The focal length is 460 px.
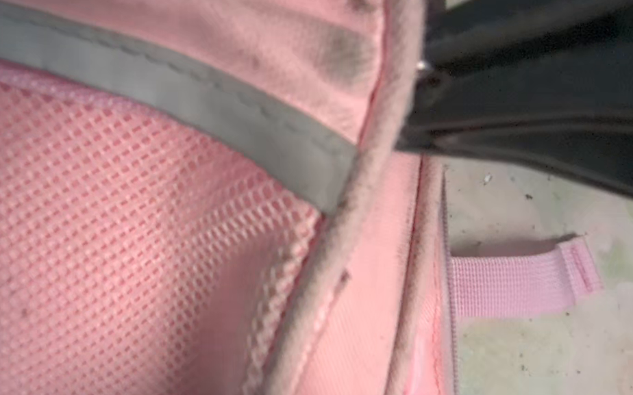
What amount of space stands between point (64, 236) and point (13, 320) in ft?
0.053

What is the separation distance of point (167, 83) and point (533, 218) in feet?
0.749

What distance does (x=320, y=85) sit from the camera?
6.6 centimetres

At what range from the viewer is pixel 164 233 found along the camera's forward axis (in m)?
0.070

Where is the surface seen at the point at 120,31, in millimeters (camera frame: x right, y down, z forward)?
(-29, -23, 63)

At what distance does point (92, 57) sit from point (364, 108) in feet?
0.133

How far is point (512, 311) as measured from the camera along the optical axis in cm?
23.7

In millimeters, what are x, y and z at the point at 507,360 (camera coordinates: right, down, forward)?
(85, 69, 233)

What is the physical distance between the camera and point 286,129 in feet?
0.212

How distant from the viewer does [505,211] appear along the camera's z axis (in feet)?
0.813

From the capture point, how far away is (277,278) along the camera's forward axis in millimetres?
66

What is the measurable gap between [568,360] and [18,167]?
9.88 inches

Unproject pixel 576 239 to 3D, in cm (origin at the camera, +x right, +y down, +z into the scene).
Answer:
(12.5, 1.9, 25.2)

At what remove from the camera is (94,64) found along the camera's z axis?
6.3 centimetres

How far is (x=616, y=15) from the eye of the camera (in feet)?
0.225

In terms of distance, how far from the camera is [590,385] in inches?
9.55

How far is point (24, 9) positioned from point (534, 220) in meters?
0.245

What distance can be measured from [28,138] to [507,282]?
219 millimetres
